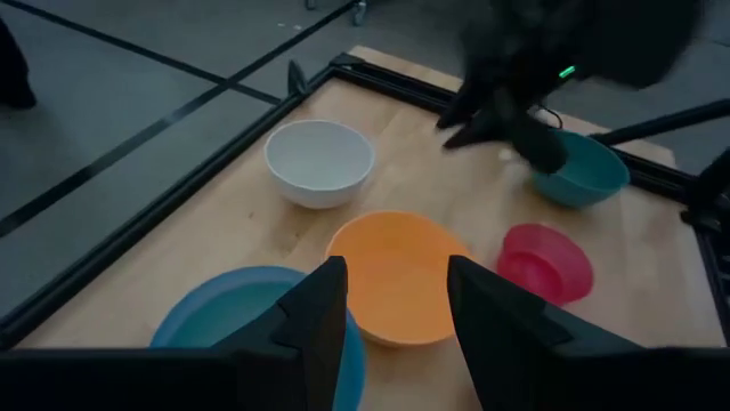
Suppose the picture is shown in a mirror. Does the blue bowl at pixel (591, 177) then appear on the left?
yes

Someone directly behind the camera, looking where it looks, wants to face the blue bowl at pixel (591, 177). Should they turn right or left?
right

From the point of view of a person staring straight into this camera, is the red bowl at pixel (543, 263) toward their left or right?
left

